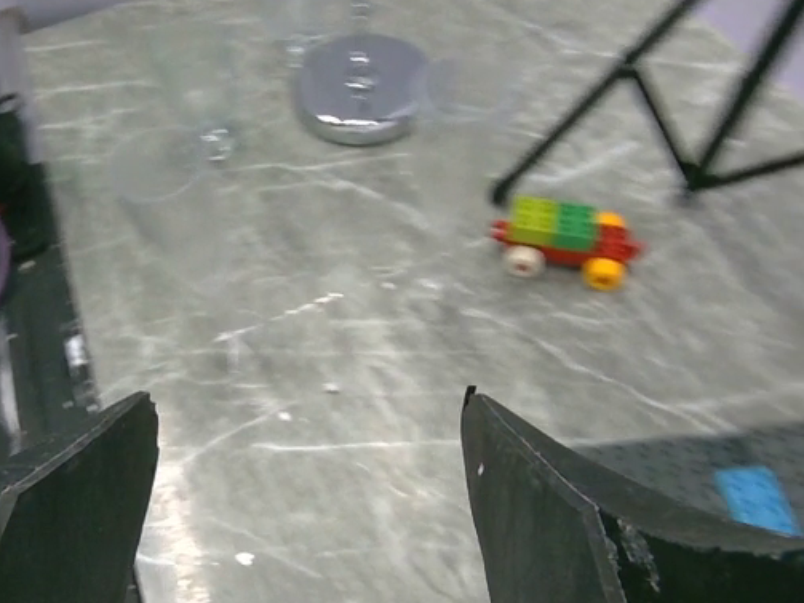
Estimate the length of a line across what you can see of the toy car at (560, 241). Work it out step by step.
Physical span ≈ 11.8 cm
Edge pixels: (492, 230), (638, 255)
Span in pixels = √((638 - 492)² + (255 - 230)²) = 148 px
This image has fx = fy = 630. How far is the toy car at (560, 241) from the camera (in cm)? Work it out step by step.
Depth = focal length · physical span / span in pixels = 630 · 11.8 / 148 = 50.2 cm
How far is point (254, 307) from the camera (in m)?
0.531
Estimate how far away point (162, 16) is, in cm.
74.3
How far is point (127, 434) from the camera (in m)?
0.128
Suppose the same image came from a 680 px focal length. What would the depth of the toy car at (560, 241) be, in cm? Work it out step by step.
Depth = focal length · physical span / span in pixels = 680 · 11.8 / 148 = 54.2 cm
